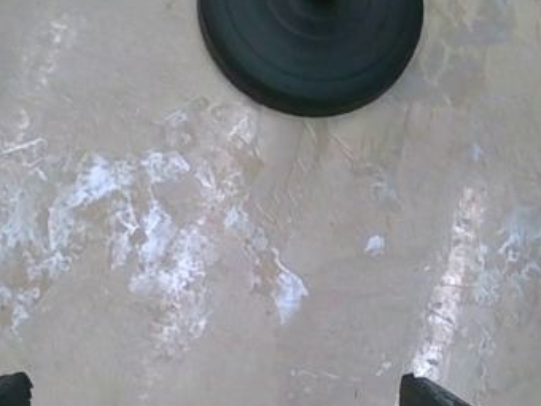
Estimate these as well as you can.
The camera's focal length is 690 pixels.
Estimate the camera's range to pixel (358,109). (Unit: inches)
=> 13.5 in
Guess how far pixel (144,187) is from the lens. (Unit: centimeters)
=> 31.9 cm
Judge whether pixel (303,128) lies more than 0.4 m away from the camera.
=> no
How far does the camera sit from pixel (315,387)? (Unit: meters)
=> 0.302 m
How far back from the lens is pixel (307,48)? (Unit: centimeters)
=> 33.4 cm
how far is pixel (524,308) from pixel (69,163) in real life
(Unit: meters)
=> 0.224 m
